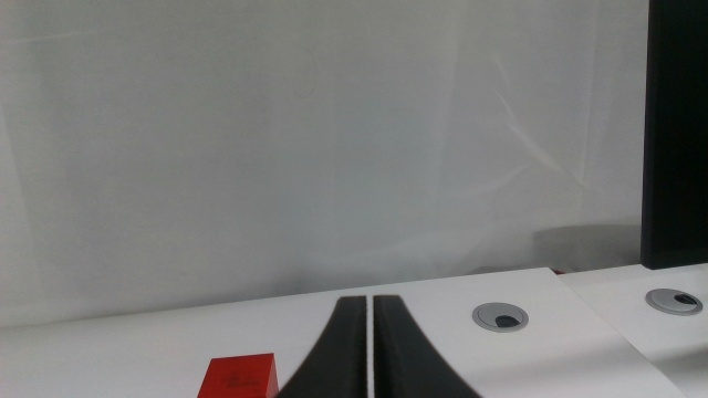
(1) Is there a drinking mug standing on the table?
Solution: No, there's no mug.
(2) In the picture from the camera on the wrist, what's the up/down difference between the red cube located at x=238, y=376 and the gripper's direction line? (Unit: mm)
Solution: down by 189mm
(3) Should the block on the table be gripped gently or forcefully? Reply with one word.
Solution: Gently
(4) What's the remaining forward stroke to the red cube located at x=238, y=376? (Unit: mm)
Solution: 211mm
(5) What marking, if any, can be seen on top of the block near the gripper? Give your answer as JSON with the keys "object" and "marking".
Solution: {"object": "block", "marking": "faint darker smudge"}
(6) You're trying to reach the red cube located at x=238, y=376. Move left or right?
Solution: left
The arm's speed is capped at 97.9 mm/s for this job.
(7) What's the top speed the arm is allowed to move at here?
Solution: The arm may move at up to 97.9 mm/s.
